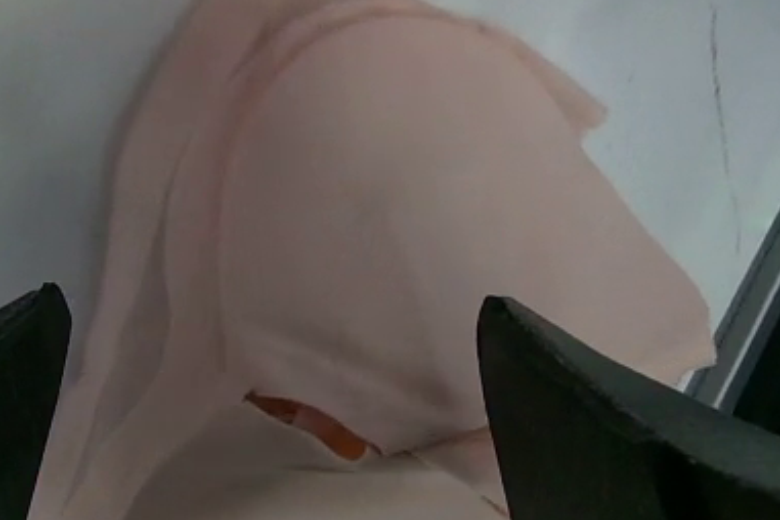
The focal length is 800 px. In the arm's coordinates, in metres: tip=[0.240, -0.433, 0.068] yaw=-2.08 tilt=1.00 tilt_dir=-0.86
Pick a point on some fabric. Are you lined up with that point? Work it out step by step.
Fabric: pixel (353, 162)
Spot straight below the gripper: (182, 291)
Offset right in the picture ≈ 0.045 m
Offset up in the picture ≈ 0.033 m
Picture right, in the arm's axes = (cos(yaw), sin(yaw)) = (cos(-2.08), sin(-2.08)) = (-0.487, -0.873)
Picture up, in the arm's axes = (-sin(yaw), cos(yaw)) = (0.873, -0.487)
Move = offset right × picture right + offset up × picture up = 0.045 × (-0.487, -0.873) + 0.033 × (0.873, -0.487) = (0.007, -0.055) m
Target = tip + move = (0.240, -0.433) + (0.007, -0.055) = (0.247, -0.488) m
Length of the move = √(0.007² + (-0.055)²) = 0.055 m
Lined up (within 0.02 m)? 0.055 ≥ 0.02, so no
